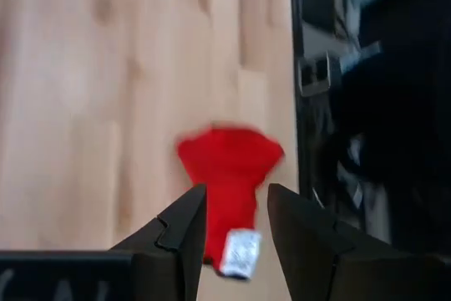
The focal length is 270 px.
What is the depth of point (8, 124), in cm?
21.0
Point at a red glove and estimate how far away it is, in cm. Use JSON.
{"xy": [229, 157], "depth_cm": 25.1}
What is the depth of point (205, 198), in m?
0.094
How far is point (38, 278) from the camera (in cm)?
3.5
